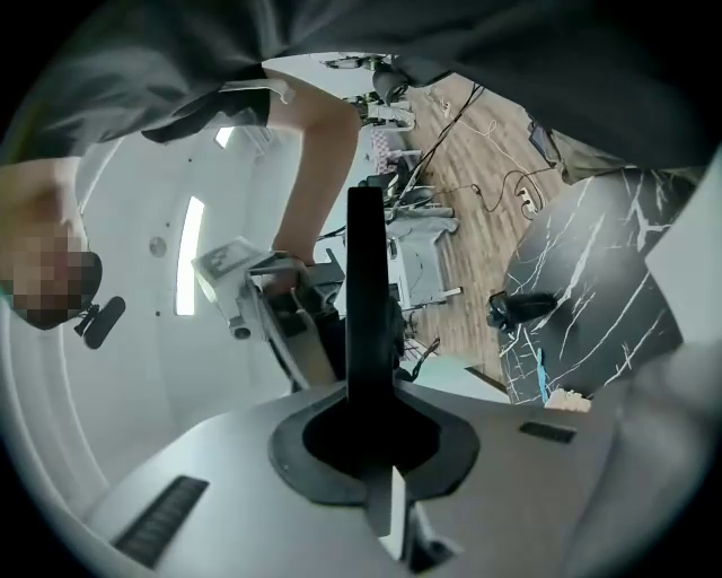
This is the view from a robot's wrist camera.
The image puts the point at (236, 295) at a depth of 0.14 metres.
The image puts the point at (288, 164) at a depth of 2.75 metres.
The image puts the point at (416, 306) at a depth of 2.31 metres.
The image puts the point at (264, 390) at a depth of 2.03 metres.
The image puts the point at (227, 382) at a depth of 1.85 metres.
